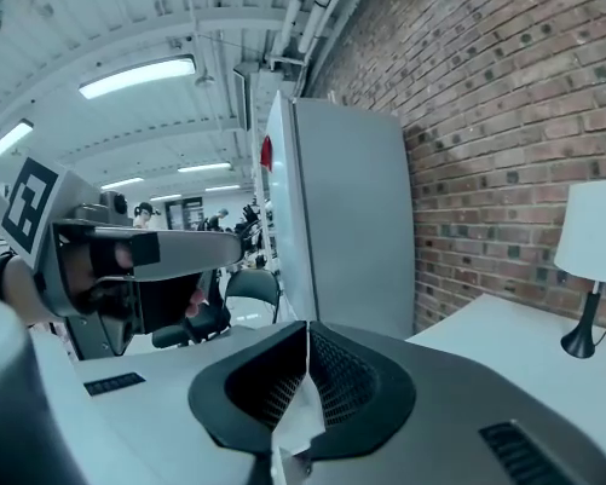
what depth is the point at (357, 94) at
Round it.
That's 0.9 metres.

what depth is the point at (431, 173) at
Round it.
That's 0.6 metres.

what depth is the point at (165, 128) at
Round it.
That's 2.2 metres.

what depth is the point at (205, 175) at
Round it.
That's 3.9 metres.

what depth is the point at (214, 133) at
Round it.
That's 2.8 metres.

